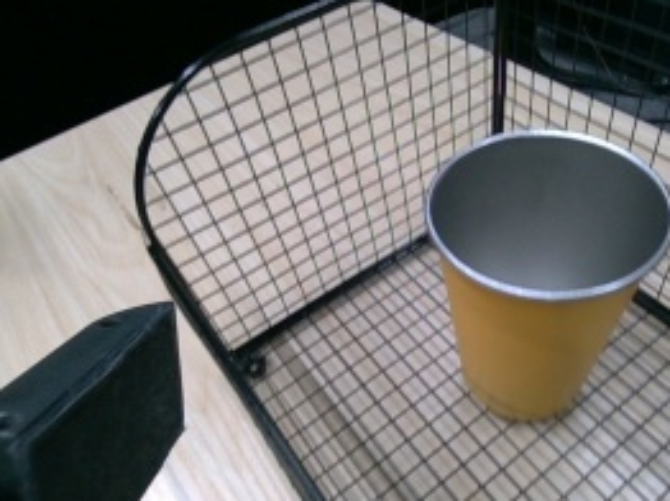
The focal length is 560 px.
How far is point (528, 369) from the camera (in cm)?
21.4
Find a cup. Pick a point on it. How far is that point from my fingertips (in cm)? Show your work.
Where the fingertips would meet: at (423, 323), depth ≈ 11.2 cm
Cup: at (540, 320), depth ≈ 18.1 cm
Forward = object depth - fingertip depth = 18.1 - 11.2 = 6.9 cm
Right of the fingertips ≈ 4.4 cm
Down from the fingertips ≈ 0.4 cm
Distance = √(forward² + right² + down²) = √(6.9² + 4.4² + 0.4²) = 8.2 cm
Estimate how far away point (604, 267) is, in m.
0.240
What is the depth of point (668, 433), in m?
0.254
